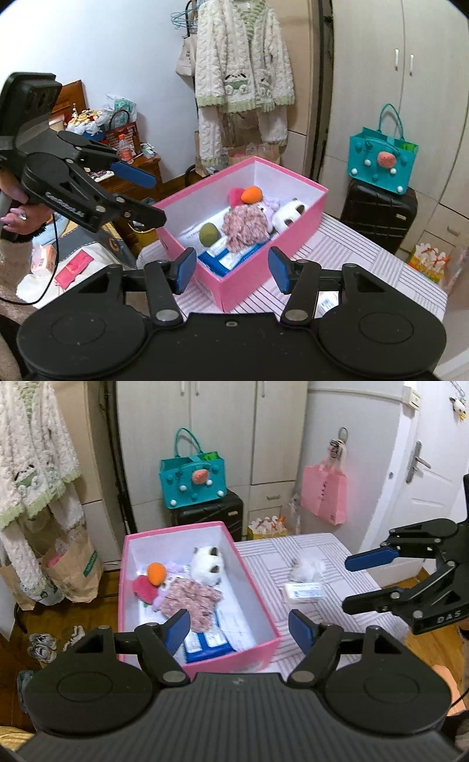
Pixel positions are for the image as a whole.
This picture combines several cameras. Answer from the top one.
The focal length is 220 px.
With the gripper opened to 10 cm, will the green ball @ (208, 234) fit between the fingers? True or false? true
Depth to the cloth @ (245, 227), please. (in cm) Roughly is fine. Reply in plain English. The camera is separated from the cloth @ (245, 227) by 39 cm.
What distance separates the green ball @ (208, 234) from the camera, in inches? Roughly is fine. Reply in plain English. The depth of the green ball @ (208, 234) is 17 in.
